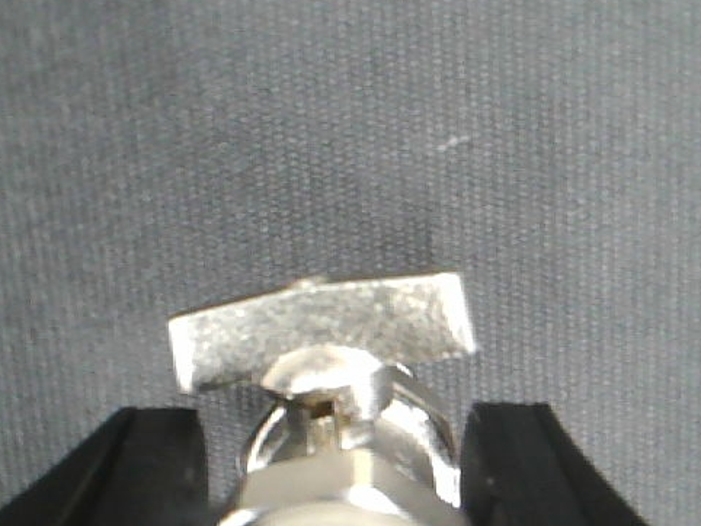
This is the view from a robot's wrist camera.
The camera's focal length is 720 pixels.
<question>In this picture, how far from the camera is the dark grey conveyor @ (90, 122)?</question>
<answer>~0.148 m</answer>
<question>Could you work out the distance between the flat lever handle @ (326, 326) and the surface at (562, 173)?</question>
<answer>~0.069 m</answer>
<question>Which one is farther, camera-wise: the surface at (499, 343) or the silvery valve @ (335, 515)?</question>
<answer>the surface at (499, 343)</answer>
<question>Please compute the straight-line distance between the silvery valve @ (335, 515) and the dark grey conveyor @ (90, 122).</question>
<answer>~0.102 m</answer>
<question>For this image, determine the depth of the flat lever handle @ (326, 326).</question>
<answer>~0.114 m</answer>
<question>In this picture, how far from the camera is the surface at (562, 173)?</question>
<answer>~0.154 m</answer>
